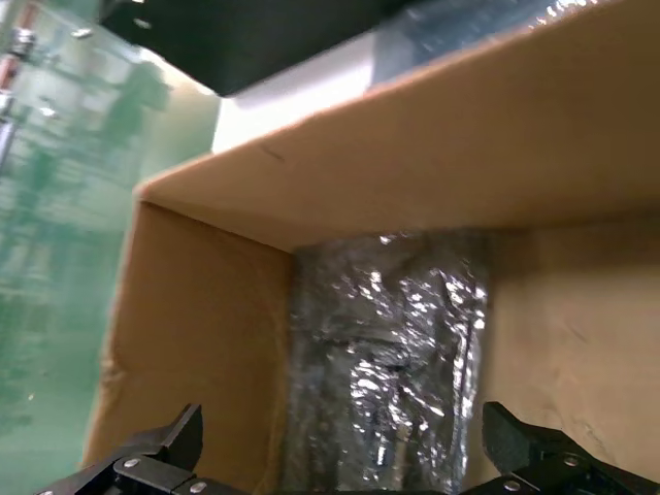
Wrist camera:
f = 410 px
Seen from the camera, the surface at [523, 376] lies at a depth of 22.6 centimeters.
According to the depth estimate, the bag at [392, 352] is 27.3 centimeters from the camera.
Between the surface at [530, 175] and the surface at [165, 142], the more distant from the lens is the surface at [165, 142].
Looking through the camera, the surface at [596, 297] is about 21.5 centimeters away.
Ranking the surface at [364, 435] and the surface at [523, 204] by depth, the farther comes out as the surface at [364, 435].
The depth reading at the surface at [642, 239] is 20.9 centimeters.
